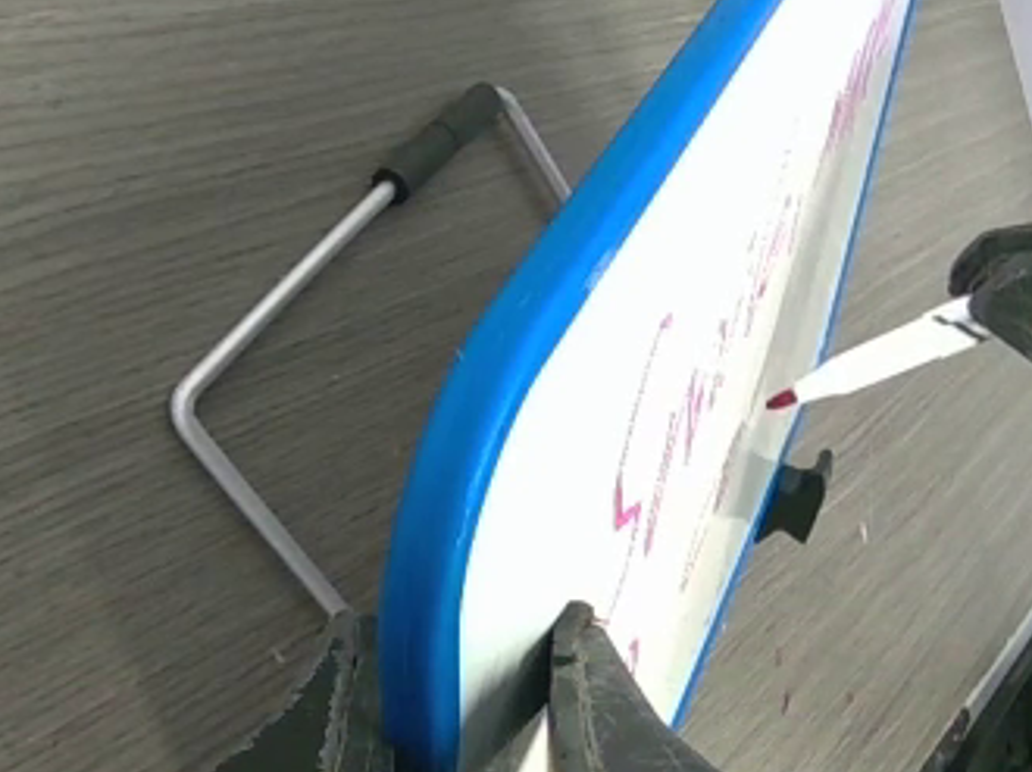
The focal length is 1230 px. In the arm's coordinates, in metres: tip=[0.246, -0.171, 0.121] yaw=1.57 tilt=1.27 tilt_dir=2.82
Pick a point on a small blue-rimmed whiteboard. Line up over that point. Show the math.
Small blue-rimmed whiteboard: pixel (598, 454)
Where the gripper would land: (44, 702)
Error right in the picture: about -0.002 m
Error up in the picture: about 0.019 m
Picture right, in the arm's axes = (cos(yaw), sin(yaw)) = (cos(1.57), sin(1.57)) = (0.001, 1.000)
Picture up, in the arm's axes = (-sin(yaw), cos(yaw)) = (-1.000, 0.001)
Move = error right * picture right + error up * picture up = -0.002 * (0.001, 1.000) + 0.019 * (-1.000, 0.001) = (-0.019, -0.002) m
Target = tip + move = (0.246, -0.171) + (-0.019, -0.002) = (0.227, -0.173) m
Distance to move = sqrt((-0.019)^2 + (-0.002)^2) = 0.019 m
Lined up to begin with (within 0.02 m)? 0.019 < 0.02, so yes
